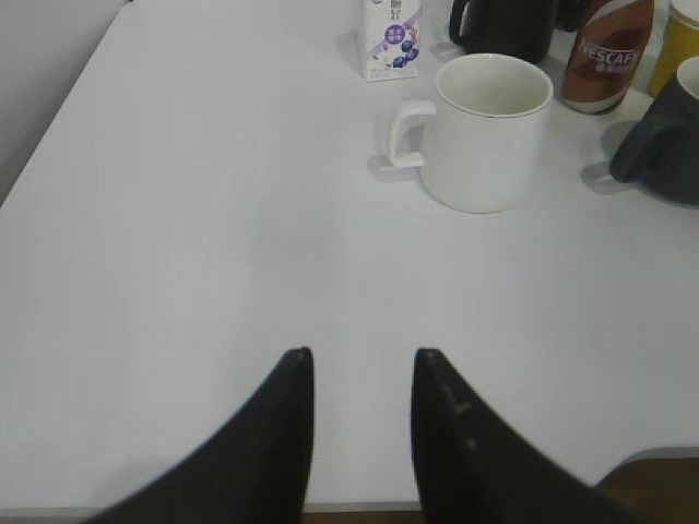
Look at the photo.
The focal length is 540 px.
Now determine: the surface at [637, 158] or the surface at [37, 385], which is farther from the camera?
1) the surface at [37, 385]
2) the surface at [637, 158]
2)
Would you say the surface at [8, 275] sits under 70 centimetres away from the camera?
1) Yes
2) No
1)
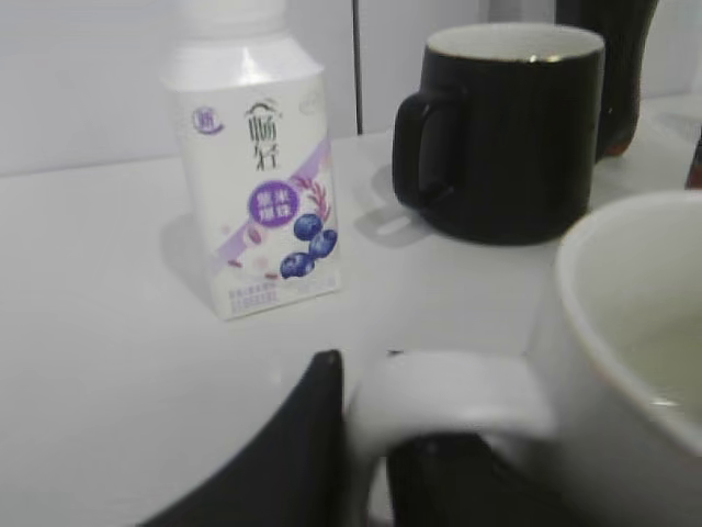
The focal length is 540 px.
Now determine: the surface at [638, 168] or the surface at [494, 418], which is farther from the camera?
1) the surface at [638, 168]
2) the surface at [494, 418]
1)
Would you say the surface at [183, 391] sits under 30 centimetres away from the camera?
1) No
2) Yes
2)
